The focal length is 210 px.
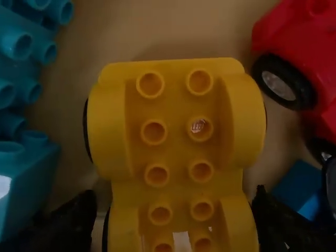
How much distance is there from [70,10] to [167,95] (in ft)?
0.155

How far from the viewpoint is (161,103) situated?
68mm

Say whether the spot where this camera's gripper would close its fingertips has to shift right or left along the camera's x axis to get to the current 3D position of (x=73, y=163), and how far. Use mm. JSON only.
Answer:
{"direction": "left", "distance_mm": 48}

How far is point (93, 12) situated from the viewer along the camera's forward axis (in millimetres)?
83

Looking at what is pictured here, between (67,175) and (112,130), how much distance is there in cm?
5.5

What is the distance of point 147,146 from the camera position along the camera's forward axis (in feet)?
0.228

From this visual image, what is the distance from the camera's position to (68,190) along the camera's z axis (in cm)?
10.0

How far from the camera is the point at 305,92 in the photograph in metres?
0.074

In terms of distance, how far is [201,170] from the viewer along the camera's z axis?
73 mm

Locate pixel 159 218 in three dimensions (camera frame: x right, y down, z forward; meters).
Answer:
(-0.005, 0.033, 0.074)

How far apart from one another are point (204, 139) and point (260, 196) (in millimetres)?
42

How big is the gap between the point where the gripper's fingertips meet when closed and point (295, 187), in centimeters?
5.9

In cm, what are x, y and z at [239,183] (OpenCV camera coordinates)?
(2.5, 2.1, 7.6)

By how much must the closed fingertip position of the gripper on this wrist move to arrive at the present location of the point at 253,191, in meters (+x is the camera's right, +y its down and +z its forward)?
(0.043, 0.000, 0.014)

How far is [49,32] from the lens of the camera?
0.072m

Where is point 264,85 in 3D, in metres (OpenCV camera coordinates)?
(0.041, -0.019, 0.090)

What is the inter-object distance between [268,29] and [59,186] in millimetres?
115

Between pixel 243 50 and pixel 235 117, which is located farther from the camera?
pixel 243 50

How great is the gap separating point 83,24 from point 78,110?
0.036 m

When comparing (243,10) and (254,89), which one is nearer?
(254,89)

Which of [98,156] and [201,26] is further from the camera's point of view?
[201,26]

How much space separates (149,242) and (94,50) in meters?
0.080

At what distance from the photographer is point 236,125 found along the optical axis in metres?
0.062

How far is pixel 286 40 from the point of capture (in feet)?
0.244
